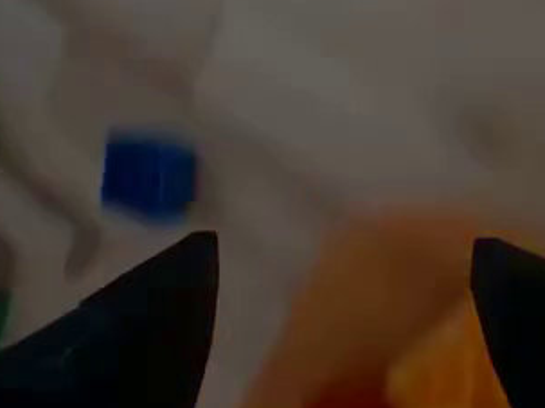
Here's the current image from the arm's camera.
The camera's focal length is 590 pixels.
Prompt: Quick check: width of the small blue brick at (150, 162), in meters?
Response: ~0.038 metres

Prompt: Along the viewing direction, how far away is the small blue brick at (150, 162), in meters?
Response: ~0.239 metres

